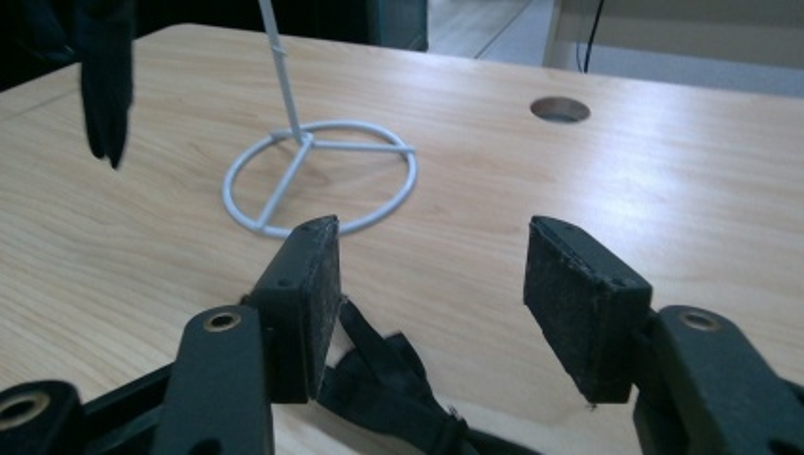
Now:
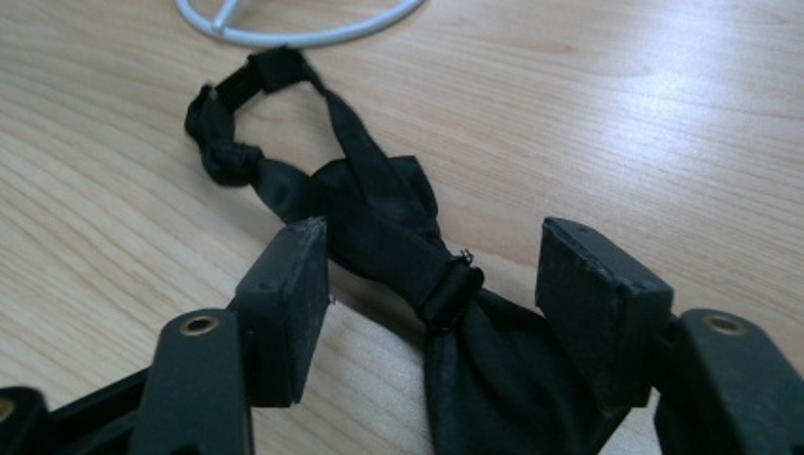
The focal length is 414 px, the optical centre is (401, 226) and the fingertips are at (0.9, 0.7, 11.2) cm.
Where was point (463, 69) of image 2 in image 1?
[443, 251]
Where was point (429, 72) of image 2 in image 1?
[418, 255]
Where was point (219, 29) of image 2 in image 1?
[260, 227]
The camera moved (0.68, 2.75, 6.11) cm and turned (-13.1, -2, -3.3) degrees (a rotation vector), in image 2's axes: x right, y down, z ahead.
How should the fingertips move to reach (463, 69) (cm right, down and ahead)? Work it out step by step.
Same point in image 1: (443, 251)
Lens distortion: small
Corrected for the turn = (443, 251) rotated by (13.1, 2, 3.3) degrees = (460, 158)
Shift in y = 158 - 69 = 89 px
Pixels from centre = 158 - 226 = -68 px
Depth = (focal length * move down - pixels from centre * move ahead) / shift = (414 * 2.75 - (-68) * 6.11) / 89 = (1138.5 - (-415.48)) / 89 = 1553.98 / 89 = 17.5 cm
Right of the camera = (x - centre x) * depth / focal length = (463 - 401) * 17.5 / 414 = 2.6 cm
Down from the camera = (y - centre y) * depth / focal length = (69 - 226) * 17.5 / 414 = -6.6 cm
Offset = (right, down, depth) - fingertips = (2.6, -6.6, 17.5) - (0.9, 0.7, 11.2) = (1.7, -7.3, 6.3) cm
If I closed now, would that point be between the fingertips? no
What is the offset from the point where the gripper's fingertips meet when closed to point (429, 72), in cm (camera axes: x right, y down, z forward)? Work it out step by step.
Same point in image 1: (418, 255)
Lens distortion: small
Corrected for the turn = (418, 255) rotated by (13.1, 2, 3.3) degrees = (434, 161)
Shift in y = 161 - 72 = 89 px
Pixels from centre = 161 - 226 = -65 px
Depth = (focal length * move down - pixels from centre * move ahead) / shift = (414 * 2.75 - (-65) * 6.11) / 89 = (1138.5 - (-397.15)) / 89 = 1535.65 / 89 = 17.3 cm
Right of the camera = (x - centre x) * depth / focal length = (429 - 401) * 17.3 / 414 = 1.2 cm
Down from the camera = (y - centre y) * depth / focal length = (72 - 226) * 17.3 / 414 = -6.4 cm
Offset = (right, down, depth) - fingertips = (1.2, -6.4, 17.3) - (0.9, 0.7, 11.2) = (0.3, -7.1, 6.1) cm
If I closed now, would that point be between the fingertips? no
